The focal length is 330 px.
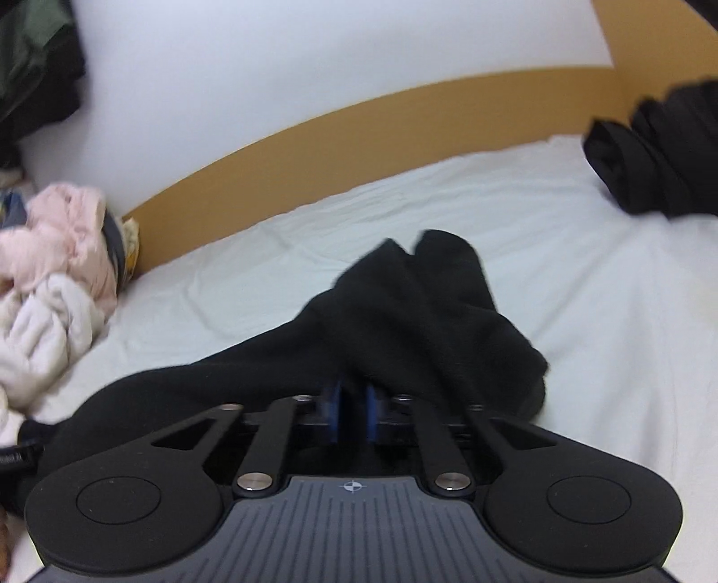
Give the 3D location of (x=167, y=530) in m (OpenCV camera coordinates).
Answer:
(-0.032, 0.037, 0.039)

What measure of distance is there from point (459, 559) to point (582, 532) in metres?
0.02

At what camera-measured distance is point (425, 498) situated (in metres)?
0.05

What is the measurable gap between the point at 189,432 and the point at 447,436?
2.48 inches

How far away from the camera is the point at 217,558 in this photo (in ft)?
0.12

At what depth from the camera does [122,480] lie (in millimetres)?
47

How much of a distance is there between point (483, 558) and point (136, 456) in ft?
0.23

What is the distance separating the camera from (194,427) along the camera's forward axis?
74mm

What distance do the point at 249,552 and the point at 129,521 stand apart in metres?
0.02

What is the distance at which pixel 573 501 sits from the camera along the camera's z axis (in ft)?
0.15

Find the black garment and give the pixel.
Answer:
(404, 323)

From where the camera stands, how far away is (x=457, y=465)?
0.06 m

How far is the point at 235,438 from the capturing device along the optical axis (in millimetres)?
76

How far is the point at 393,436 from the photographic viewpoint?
0.09 m

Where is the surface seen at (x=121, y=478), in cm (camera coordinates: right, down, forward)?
(-4.8, 3.5, 4.7)
